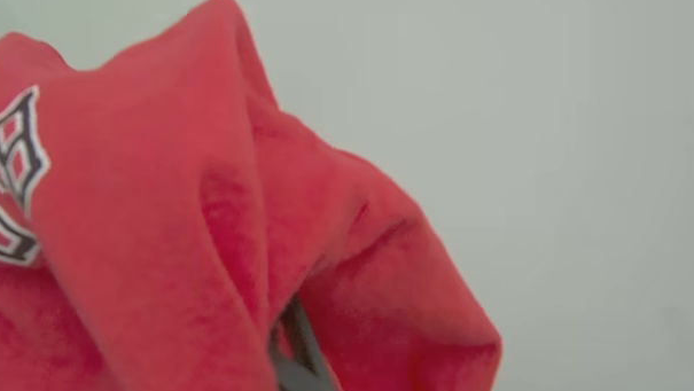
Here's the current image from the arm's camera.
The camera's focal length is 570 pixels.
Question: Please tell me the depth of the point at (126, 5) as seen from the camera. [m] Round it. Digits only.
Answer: 0.79

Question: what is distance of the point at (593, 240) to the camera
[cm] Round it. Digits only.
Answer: 58

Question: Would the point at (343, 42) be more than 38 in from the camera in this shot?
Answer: No

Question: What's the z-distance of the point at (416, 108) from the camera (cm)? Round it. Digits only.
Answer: 63

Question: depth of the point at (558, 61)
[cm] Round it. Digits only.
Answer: 57

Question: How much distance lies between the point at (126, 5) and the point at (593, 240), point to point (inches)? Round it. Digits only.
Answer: 26

